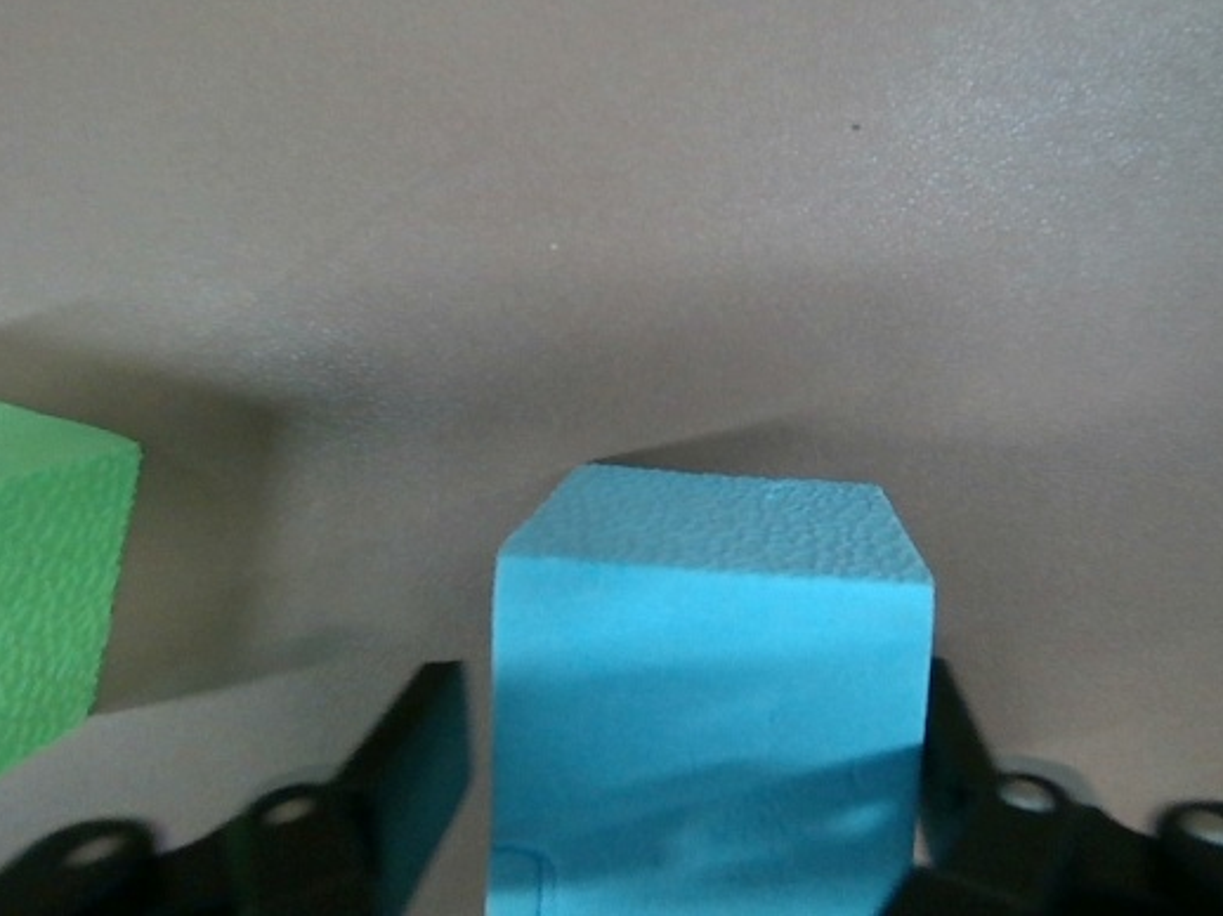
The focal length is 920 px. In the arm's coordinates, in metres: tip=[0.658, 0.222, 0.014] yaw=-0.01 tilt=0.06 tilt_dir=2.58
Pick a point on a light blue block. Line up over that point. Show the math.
Light blue block: at (711, 638)
Where the gripper would land: (686, 685)
Offset right in the picture: about 0.009 m
Offset up in the picture: about 0.024 m
Picture right, in the arm's axes = (cos(yaw), sin(yaw)) = (cos(-0.01), sin(-0.01)) = (1.000, -0.010)
Picture up, in the arm's axes = (-sin(yaw), cos(yaw)) = (0.010, 1.000)
Move = offset right * picture right + offset up * picture up = 0.009 * (1.000, -0.010) + 0.024 * (0.010, 1.000) = (0.009, 0.024) m
New position = tip + move = (0.658, 0.222) + (0.009, 0.024) = (0.667, 0.246) m
Length of the move = sqrt(0.009^2 + 0.024^2) = 0.026 m
Lined up before the move (within 0.02 m)? 0.026 >= 0.02, so no
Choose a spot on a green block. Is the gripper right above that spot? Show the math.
Green block: at (62, 478)
Where the gripper would land: (686, 685)
Offset right in the picture: about -0.115 m
Offset up in the picture: about 0.037 m
Picture right, in the arm's axes = (cos(yaw), sin(yaw)) = (cos(-0.01), sin(-0.01)) = (1.000, -0.010)
Picture up, in the arm's axes = (-sin(yaw), cos(yaw)) = (0.010, 1.000)
Move = offset right * picture right + offset up * picture up = -0.115 * (1.000, -0.010) + 0.037 * (0.010, 1.000) = (-0.115, 0.038) m
New position = tip + move = (0.658, 0.222) + (-0.115, 0.038) = (0.543, 0.260) m
Length of the move = sqrt((-0.115)^2 + 0.038^2) = 0.121 m
Lined up (within 0.02 m)? 0.121 >= 0.02, so no
